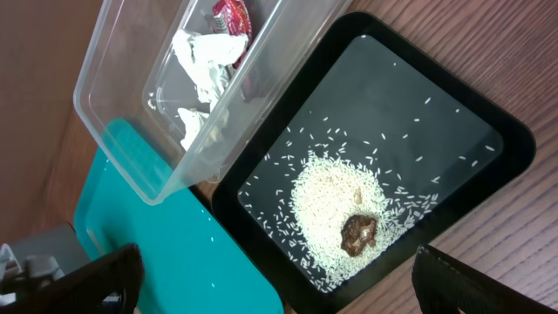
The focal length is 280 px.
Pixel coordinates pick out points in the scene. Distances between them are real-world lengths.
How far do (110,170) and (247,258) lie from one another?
31.0cm

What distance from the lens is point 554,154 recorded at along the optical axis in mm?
218

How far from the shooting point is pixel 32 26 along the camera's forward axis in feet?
1.354

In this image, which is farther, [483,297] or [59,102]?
[59,102]

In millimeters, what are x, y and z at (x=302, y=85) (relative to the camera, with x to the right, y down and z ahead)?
(27, -76, 303)

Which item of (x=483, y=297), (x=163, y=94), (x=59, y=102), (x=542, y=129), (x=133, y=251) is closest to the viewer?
(x=483, y=297)

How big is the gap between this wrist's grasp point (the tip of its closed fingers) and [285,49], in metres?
0.218

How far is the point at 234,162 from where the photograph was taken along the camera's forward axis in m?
0.355

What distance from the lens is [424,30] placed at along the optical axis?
249mm

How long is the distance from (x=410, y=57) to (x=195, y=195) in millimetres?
324

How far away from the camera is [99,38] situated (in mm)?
313

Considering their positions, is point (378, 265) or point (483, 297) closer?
point (483, 297)

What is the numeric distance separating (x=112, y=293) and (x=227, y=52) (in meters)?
0.275

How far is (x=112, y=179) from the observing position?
50.5cm

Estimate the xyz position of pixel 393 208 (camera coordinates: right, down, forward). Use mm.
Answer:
(117, 52, 281)

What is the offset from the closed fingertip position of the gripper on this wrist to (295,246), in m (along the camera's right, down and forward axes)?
(0.023, 0.075, 0.247)

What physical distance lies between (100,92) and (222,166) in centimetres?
18.3

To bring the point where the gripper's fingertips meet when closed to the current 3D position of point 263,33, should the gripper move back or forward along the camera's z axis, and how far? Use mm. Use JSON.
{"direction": "forward", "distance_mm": 121}

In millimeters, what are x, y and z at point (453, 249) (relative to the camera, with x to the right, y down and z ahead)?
(165, 87, 260)

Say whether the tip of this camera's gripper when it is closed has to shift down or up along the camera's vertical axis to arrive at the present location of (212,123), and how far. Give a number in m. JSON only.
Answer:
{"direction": "up", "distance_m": 0.064}

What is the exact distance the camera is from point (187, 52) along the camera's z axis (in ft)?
1.094

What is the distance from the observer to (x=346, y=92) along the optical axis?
11.39 inches

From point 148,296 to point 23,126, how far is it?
14.96 inches

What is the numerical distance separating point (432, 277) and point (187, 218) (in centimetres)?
39.1

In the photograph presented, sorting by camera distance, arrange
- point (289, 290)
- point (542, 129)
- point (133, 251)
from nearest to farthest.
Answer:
point (133, 251)
point (542, 129)
point (289, 290)

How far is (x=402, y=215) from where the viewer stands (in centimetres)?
27.8
